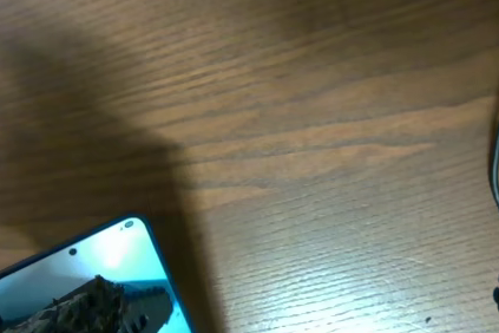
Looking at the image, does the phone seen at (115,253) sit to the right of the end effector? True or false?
false

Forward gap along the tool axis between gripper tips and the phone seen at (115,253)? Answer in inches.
3.4 in

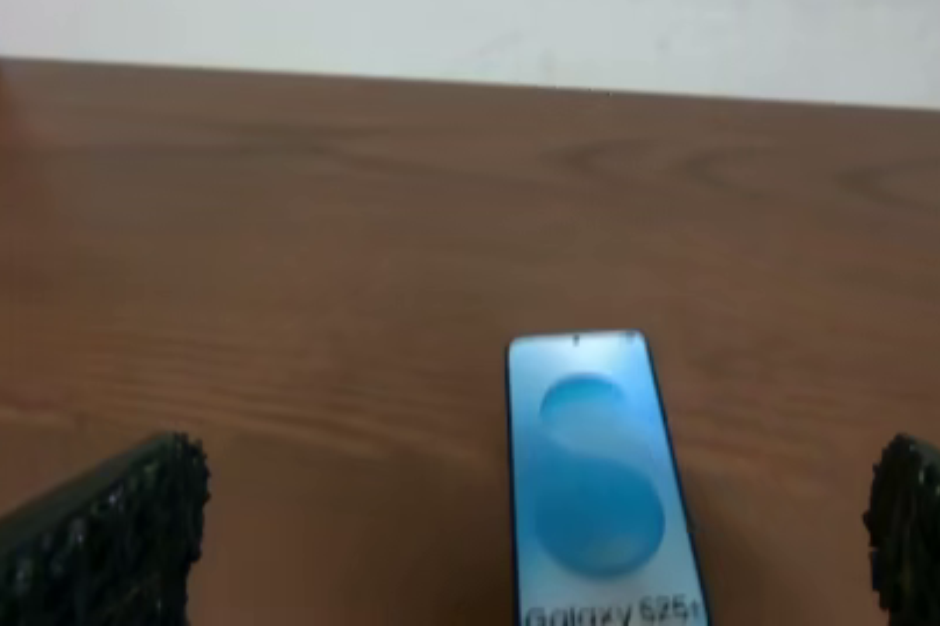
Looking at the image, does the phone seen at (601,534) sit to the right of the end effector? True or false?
true

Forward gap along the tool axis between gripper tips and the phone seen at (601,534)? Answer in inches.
6.0 in

